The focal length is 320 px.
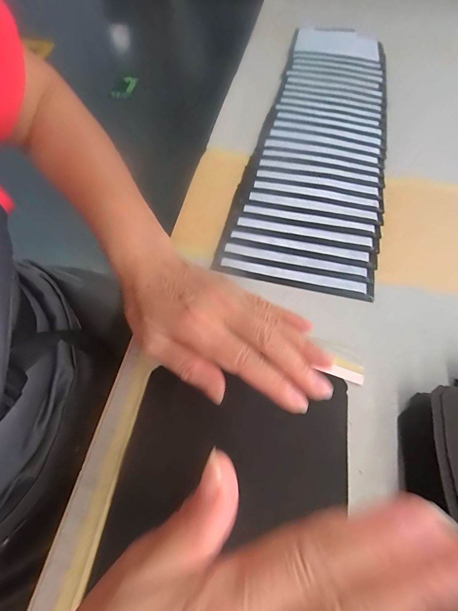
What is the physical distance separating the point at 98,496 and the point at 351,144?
0.50 meters

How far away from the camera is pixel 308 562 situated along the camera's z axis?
4.59 inches

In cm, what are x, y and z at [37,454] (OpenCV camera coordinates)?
(-17.5, 13.6, 28.9)

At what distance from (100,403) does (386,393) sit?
29.5 cm

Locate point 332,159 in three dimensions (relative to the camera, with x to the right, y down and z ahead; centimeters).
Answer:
(13.8, -19.5, 42.4)

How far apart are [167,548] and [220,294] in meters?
0.14

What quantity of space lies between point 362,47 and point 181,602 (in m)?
0.82

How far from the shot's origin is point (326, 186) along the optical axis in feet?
1.30

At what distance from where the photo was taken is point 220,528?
127 mm

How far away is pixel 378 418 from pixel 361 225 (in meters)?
0.21

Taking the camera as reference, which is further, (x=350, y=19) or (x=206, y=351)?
(x=350, y=19)

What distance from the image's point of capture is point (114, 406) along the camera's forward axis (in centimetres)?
27.0

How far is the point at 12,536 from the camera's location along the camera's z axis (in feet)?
0.97

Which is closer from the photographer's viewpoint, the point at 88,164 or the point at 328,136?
the point at 88,164

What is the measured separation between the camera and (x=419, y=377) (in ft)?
0.92

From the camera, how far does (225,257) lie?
350 mm

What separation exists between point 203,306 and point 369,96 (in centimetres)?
49.2

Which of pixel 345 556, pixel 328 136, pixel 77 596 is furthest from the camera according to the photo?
pixel 328 136

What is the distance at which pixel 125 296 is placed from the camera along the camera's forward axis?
23.9 cm

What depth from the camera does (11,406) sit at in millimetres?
259

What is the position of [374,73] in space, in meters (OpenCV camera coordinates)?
(0.243, -0.388, 0.531)

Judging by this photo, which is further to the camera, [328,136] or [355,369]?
[328,136]

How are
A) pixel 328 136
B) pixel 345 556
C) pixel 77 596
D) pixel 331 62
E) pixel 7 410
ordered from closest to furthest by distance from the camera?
pixel 345 556, pixel 77 596, pixel 7 410, pixel 328 136, pixel 331 62
